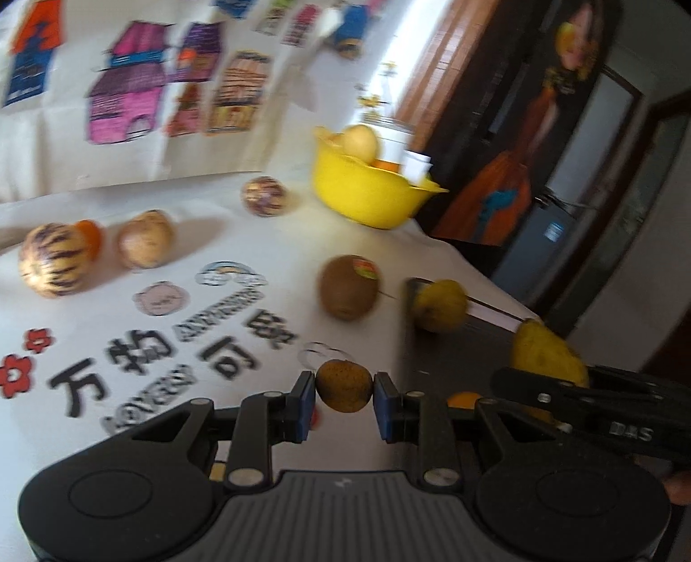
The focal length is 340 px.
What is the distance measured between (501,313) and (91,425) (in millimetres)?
431

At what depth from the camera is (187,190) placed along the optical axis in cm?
34.0

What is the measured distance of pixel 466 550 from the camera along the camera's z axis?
1.47 inches

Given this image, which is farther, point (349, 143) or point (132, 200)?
point (349, 143)

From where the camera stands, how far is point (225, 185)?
39.4cm

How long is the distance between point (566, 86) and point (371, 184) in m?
1.034

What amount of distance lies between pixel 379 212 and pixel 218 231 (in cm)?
23.4

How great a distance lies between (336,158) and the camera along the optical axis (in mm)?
427

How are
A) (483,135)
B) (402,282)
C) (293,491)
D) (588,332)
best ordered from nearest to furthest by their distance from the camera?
(293,491), (402,282), (483,135), (588,332)

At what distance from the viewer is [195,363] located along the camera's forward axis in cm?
18.6

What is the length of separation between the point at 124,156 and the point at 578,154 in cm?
251.4

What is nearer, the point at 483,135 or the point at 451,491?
the point at 451,491

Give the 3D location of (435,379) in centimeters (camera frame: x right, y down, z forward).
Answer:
(7.7, 8.3, 26.9)

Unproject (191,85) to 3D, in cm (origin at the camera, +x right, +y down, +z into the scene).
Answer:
(-14.5, -18.8, 25.3)

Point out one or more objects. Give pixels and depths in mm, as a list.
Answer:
- small brown fruit [344,386]: 144 mm
- tabletop [260,275]: 291 mm

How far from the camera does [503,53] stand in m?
0.594

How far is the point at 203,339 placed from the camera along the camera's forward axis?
20.5 centimetres

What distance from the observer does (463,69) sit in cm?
48.5
